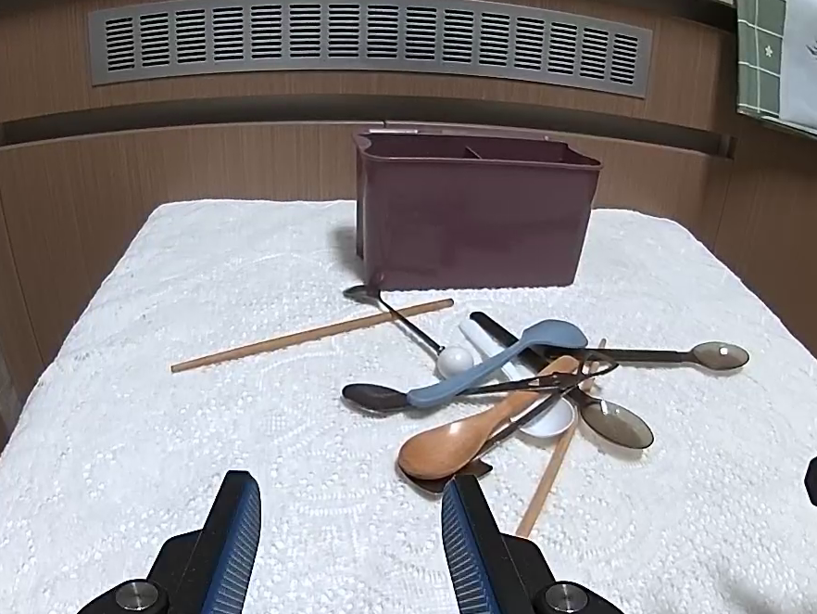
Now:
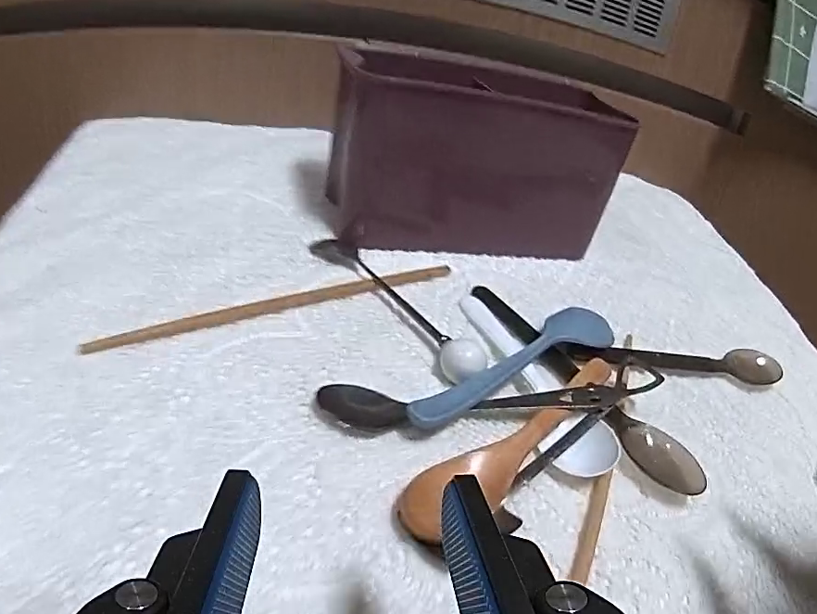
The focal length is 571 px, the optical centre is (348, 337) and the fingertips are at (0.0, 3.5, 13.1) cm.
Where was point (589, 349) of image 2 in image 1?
[563, 349]
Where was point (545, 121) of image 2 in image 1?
[524, 176]
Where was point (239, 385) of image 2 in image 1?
[288, 388]
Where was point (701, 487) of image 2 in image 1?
[649, 442]
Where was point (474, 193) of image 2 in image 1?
[475, 240]
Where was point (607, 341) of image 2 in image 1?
[580, 343]
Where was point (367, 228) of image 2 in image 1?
[387, 276]
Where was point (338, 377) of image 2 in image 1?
[360, 379]
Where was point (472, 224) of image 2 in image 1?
[474, 266]
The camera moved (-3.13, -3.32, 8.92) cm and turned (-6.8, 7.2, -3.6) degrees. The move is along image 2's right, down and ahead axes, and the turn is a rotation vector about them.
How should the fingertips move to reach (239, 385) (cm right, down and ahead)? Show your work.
In image 1: (288, 388)
Lens distortion: small
With the camera's turn undone = (288, 388) rotated by (6.8, -7.2, 3.6) degrees = (213, 314)
Parallax in y = 314 - 385 = -71 px
Pixels from centre = 314 - 337 = -23 px
Depth = (focal length * move down - pixels from centre * move ahead) / parallax = (571 * (-3.32) - (-23) * 8.92) / (-71) = (-1895.72 - (-205.16)) / (-71) = -1690.56 / (-71) = 23.8 cm
Right of the camera = (x - centre x) * depth / focal length = (239 - 348) * 23.8 / 571 = -4.5 cm
Down from the camera = (y - centre y) * depth / focal length = (385 - 337) * 23.8 / 571 = 2.0 cm
Offset = (right, down, depth) - fingertips = (-4.5, 2.0, 23.8) - (0.0, 3.5, 13.1) = (-4.5, -1.5, 10.7) cm
Between the fingers? no
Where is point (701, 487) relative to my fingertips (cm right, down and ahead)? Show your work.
In image 1: (649, 442)
Lens distortion: too large to triangulate
Estimated depth: about 20.9 cm
Right of the camera: about 15.5 cm
Down from the camera: about 6.6 cm
Offset = (right, down, depth) - fingertips = (15.5, 6.6, 20.9) - (0.0, 3.5, 13.1) = (15.5, 3.1, 7.8) cm
Between the fingers? no
